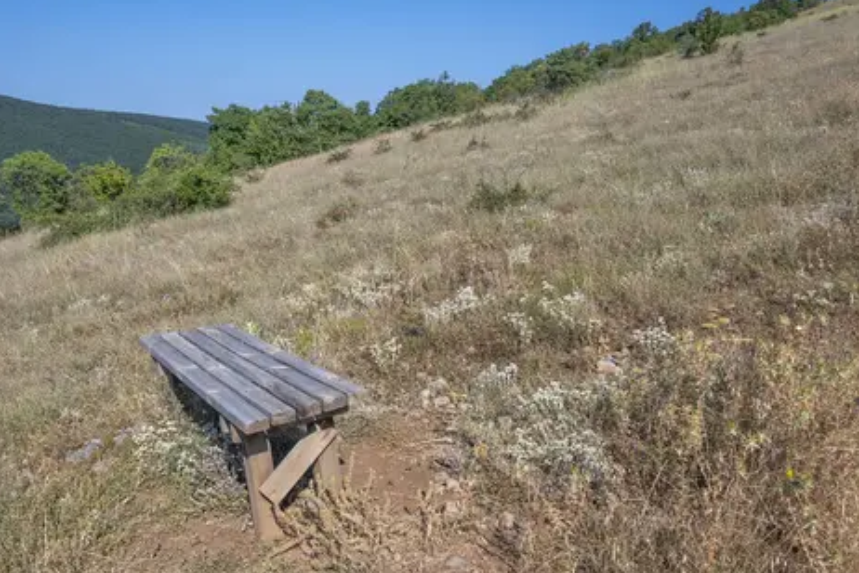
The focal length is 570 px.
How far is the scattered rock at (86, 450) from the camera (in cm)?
365.6
